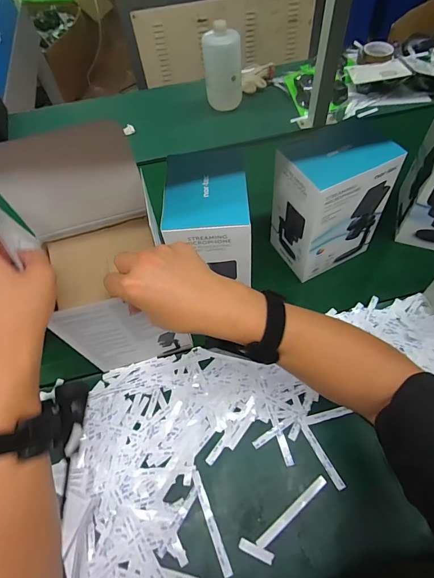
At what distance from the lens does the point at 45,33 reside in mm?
2199

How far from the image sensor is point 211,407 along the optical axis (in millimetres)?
546

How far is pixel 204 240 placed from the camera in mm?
457

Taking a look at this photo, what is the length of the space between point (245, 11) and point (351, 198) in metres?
1.74

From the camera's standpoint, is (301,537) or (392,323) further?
(392,323)

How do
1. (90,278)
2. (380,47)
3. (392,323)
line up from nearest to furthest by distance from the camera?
(90,278), (392,323), (380,47)

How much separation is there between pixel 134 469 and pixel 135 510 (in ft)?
0.15

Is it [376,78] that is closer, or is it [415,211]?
[415,211]

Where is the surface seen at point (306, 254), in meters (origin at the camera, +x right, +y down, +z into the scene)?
(0.151, -0.060, 0.584)

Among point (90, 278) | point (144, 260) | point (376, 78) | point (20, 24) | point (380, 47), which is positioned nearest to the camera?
point (144, 260)

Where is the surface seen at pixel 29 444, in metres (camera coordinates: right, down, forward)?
(-0.162, 0.133, 0.319)

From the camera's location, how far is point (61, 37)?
2093 mm

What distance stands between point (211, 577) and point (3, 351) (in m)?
0.38

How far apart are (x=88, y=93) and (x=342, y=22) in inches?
87.92

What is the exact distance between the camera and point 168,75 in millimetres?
1832

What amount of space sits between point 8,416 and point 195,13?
199.9cm

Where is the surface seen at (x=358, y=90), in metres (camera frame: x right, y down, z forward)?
(0.392, -0.552, 0.914)

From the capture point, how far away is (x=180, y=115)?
947mm

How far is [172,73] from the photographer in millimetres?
1829

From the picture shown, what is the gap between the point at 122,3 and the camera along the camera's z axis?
1547 mm

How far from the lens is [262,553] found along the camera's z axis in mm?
459

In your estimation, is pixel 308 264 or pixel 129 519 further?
pixel 308 264

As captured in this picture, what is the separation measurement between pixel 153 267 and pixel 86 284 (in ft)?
0.46
